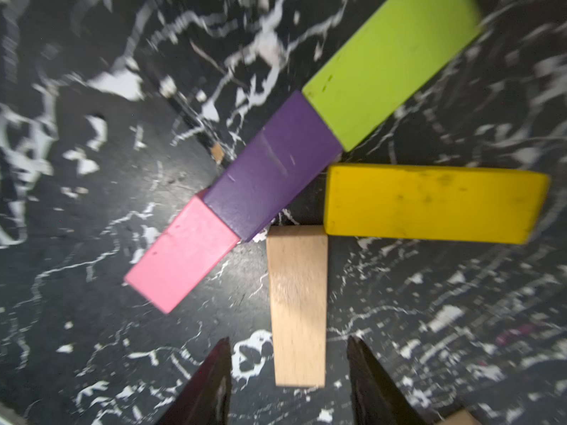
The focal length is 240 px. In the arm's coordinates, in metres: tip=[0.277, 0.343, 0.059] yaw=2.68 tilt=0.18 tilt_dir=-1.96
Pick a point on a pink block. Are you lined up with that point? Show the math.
Pink block: pixel (196, 241)
Where the gripper would land: (293, 303)
Gap right in the picture ≈ -0.047 m
Gap up in the picture ≈ 0.031 m
Picture right, in the arm's axes = (cos(yaw), sin(yaw)) = (cos(2.68), sin(2.68)) = (-0.895, 0.445)
Picture up, in the arm's axes = (-sin(yaw), cos(yaw)) = (-0.445, -0.895)
Move = gap right * picture right + gap up * picture up = -0.047 * (-0.895, 0.445) + 0.031 * (-0.445, -0.895) = (0.028, -0.049) m
Target = tip + move = (0.277, 0.343) + (0.028, -0.049) = (0.305, 0.294) m
Distance to move = sqrt(0.028^2 + (-0.049)^2) = 0.056 m
Lined up (within 0.02 m)? 0.056 >= 0.02, so no
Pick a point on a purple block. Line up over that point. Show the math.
Purple block: pixel (295, 146)
Where the gripper would land: (293, 303)
Gap right in the picture ≈ 0.000 m
Gap up in the picture ≈ 0.072 m
Picture right, in the arm's axes = (cos(yaw), sin(yaw)) = (cos(2.68), sin(2.68)) = (-0.895, 0.445)
Picture up, in the arm's axes = (-sin(yaw), cos(yaw)) = (-0.445, -0.895)
Move = gap right * picture right + gap up * picture up = 0.000 * (-0.895, 0.445) + 0.072 * (-0.445, -0.895) = (-0.032, -0.064) m
Target = tip + move = (0.277, 0.343) + (-0.032, -0.064) = (0.245, 0.279) m
Distance to move = sqrt((-0.032)^2 + (-0.064)^2) = 0.072 m
Lined up already (within 0.02 m)? 0.072 >= 0.02, so no
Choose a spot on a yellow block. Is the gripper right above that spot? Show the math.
Yellow block: pixel (382, 201)
Where the gripper would land: (293, 303)
Gap right in the picture ≈ 0.039 m
Gap up in the picture ≈ 0.051 m
Picture right, in the arm's axes = (cos(yaw), sin(yaw)) = (cos(2.68), sin(2.68)) = (-0.895, 0.445)
Picture up, in the arm's axes = (-sin(yaw), cos(yaw)) = (-0.445, -0.895)
Move = gap right * picture right + gap up * picture up = 0.039 * (-0.895, 0.445) + 0.051 * (-0.445, -0.895) = (-0.058, -0.028) m
Target = tip + move = (0.277, 0.343) + (-0.058, -0.028) = (0.219, 0.315) m
Distance to move = sqrt((-0.058)^2 + (-0.028)^2) = 0.064 m
Lined up (within 0.02 m)? 0.064 >= 0.02, so no
